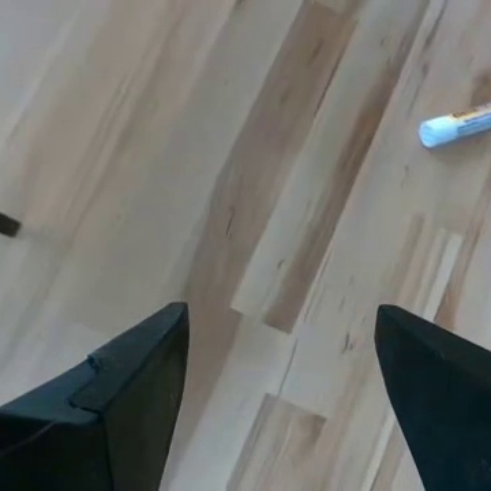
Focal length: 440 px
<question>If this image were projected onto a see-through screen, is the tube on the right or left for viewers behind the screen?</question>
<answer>left</answer>
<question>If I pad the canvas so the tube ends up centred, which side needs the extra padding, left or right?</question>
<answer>right</answer>
